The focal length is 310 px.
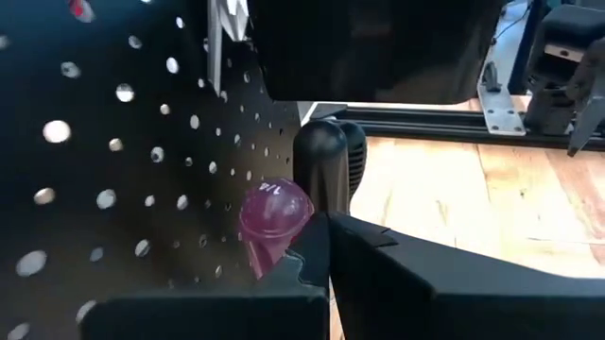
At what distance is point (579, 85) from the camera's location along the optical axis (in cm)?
24.0

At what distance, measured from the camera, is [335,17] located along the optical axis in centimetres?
11.7

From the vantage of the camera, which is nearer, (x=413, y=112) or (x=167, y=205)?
(x=167, y=205)

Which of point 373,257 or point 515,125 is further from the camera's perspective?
point 515,125

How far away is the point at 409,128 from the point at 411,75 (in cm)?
41.2

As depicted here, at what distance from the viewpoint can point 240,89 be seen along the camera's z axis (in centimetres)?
15.6

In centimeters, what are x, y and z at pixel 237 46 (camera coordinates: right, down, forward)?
(-3.3, -6.2, 14.9)

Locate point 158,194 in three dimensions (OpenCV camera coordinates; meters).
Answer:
(-0.054, 0.008, 0.112)

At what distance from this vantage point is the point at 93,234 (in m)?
0.089

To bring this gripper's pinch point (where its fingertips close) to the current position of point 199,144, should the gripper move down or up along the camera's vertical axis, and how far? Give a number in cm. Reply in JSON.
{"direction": "up", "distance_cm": 3.1}

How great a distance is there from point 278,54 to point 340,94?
3.3cm

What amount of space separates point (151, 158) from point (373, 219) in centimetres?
31.9

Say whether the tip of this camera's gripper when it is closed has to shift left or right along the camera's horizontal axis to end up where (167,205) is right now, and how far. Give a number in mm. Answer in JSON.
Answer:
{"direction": "left", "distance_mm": 63}

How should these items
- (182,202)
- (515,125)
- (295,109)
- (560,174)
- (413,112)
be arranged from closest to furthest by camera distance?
(182,202), (295,109), (560,174), (515,125), (413,112)

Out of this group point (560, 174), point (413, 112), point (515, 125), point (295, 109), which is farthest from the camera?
point (413, 112)

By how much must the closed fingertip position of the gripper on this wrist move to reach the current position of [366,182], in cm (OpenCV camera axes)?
(7.8, -0.5, 33.3)

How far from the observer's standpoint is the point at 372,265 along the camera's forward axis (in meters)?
0.065

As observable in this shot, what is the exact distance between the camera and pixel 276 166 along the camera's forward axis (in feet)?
0.672

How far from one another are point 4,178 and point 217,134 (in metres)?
0.083

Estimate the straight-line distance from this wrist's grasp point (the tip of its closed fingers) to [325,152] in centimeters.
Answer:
3.8

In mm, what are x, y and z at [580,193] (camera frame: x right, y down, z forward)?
(343, 25, 377)

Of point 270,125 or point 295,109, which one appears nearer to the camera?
point 270,125

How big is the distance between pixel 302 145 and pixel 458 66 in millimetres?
70

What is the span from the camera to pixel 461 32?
0.349 ft

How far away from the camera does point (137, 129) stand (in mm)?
101

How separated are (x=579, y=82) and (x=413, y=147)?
0.258 metres

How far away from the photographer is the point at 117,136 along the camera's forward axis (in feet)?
0.309
